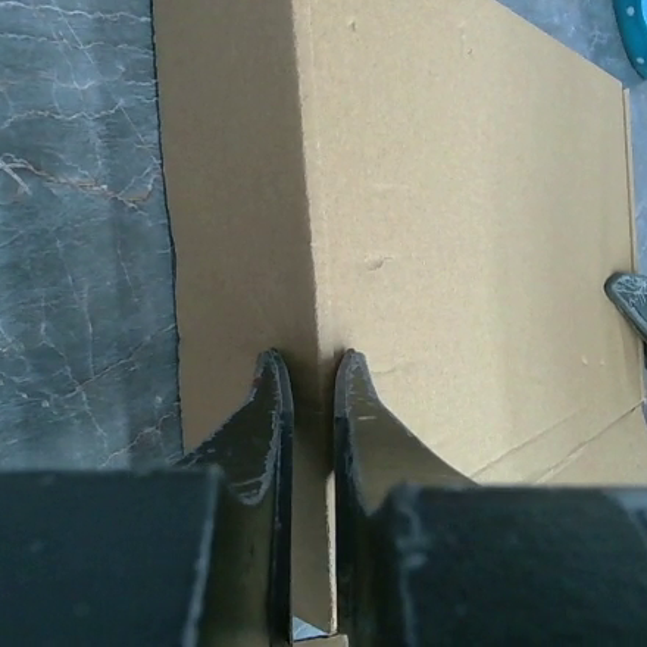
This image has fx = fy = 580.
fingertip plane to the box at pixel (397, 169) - 0.051 meters.
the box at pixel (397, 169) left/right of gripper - Right.
